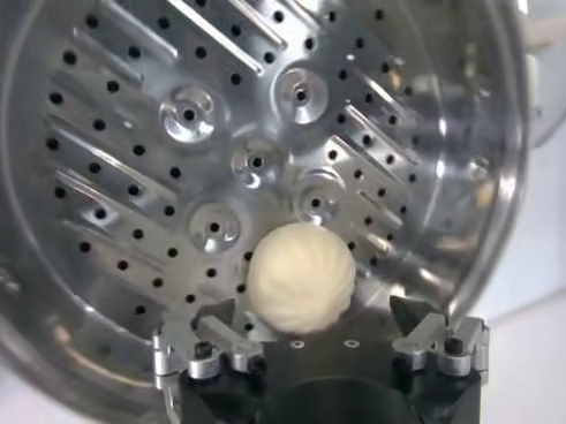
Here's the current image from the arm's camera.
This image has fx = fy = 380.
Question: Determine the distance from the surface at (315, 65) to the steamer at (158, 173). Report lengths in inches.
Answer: roughly 4.7 in

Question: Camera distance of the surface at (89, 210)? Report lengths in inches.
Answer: It's about 9.1 in away.

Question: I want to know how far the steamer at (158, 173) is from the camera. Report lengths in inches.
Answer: The camera is 9.3 in from the steamer at (158, 173).

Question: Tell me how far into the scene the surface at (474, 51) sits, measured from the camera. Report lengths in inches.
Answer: It's about 8.8 in away.

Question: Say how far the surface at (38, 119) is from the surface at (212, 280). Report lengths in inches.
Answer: Straight line: 5.5 in.

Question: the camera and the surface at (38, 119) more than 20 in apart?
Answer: No

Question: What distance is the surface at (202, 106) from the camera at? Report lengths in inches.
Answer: It's roughly 9.1 in from the lens.

